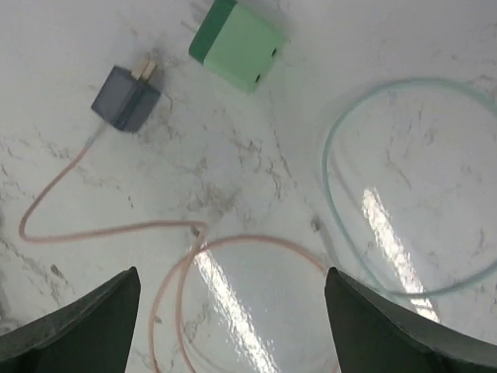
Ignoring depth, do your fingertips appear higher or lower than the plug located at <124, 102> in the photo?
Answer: lower
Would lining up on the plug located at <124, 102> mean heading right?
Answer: no
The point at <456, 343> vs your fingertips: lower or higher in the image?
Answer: lower
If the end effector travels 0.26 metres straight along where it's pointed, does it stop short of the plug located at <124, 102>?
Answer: no
